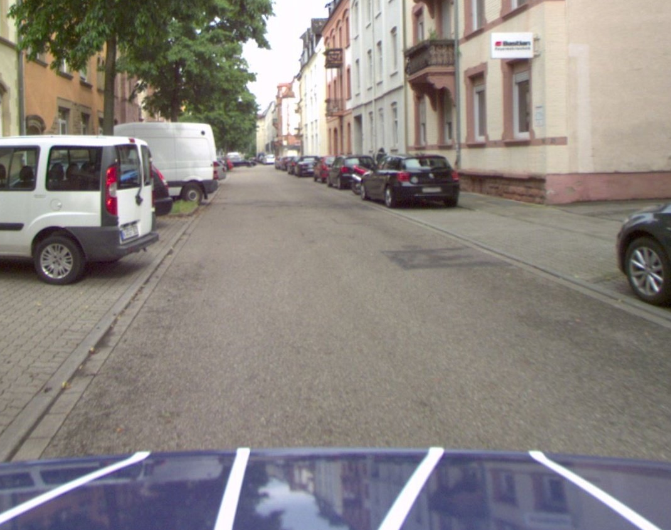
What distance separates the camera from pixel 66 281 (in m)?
6.43

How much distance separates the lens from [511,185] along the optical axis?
15767 millimetres

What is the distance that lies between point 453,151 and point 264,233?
993 cm

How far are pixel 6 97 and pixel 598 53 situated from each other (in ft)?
56.2

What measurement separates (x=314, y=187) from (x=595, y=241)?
18867 mm

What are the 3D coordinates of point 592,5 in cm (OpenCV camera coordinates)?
(582, -599, 1339)

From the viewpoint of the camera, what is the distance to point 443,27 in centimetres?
2008

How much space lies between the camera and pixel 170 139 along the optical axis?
657 inches

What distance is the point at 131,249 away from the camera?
7.06m

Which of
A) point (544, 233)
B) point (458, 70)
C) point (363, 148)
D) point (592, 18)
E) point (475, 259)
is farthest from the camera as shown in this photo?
point (363, 148)

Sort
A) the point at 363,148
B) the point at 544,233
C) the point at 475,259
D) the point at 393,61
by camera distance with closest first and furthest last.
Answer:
the point at 475,259, the point at 544,233, the point at 393,61, the point at 363,148

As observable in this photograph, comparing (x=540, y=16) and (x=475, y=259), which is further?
(x=540, y=16)

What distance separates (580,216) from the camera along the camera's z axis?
521 inches

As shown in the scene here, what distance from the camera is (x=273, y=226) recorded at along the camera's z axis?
1286 cm

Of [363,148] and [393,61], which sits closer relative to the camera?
[393,61]

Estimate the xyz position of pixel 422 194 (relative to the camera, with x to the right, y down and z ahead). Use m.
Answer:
(2.04, -1.81, 14.46)

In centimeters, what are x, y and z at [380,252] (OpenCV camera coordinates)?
(66, -25, 951)

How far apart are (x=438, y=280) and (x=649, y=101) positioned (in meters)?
9.58

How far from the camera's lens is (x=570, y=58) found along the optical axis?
13565 mm

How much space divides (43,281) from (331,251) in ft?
15.3

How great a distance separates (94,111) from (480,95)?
64.3 ft

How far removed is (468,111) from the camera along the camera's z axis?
18132 millimetres

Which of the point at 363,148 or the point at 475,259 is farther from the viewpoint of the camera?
the point at 363,148
